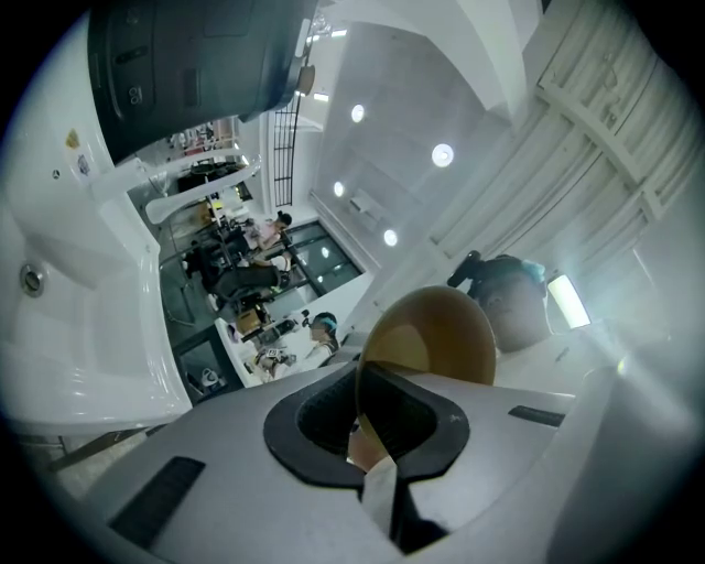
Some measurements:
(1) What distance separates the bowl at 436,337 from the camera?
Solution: Approx. 13.6 cm.
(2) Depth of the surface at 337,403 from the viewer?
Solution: Approx. 7.7 cm.
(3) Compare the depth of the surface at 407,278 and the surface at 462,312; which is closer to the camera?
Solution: The surface at 462,312.
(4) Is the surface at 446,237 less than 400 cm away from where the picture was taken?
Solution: Yes.
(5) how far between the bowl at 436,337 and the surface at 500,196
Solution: Approx. 192.3 cm.
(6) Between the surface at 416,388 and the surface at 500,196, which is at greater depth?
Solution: The surface at 500,196.
